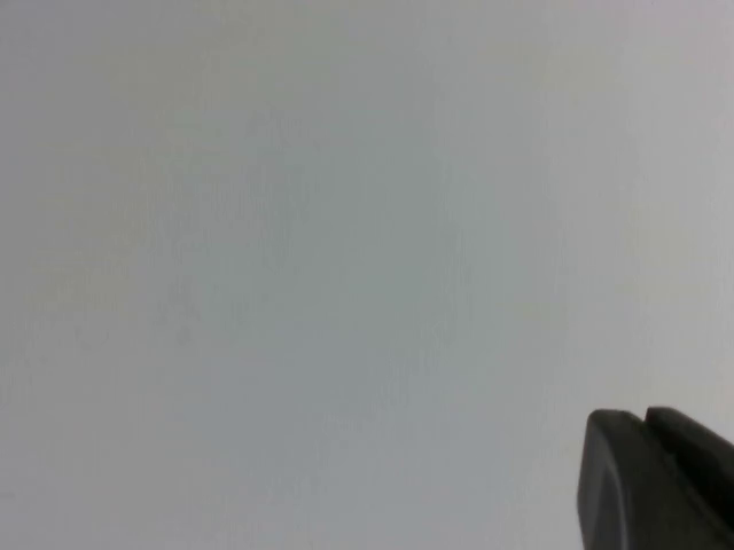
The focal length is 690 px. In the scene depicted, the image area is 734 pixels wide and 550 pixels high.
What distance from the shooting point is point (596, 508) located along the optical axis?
0.104 metres

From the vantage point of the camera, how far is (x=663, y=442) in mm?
97

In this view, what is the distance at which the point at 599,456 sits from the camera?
0.105 meters

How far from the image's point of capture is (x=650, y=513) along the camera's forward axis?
0.080m
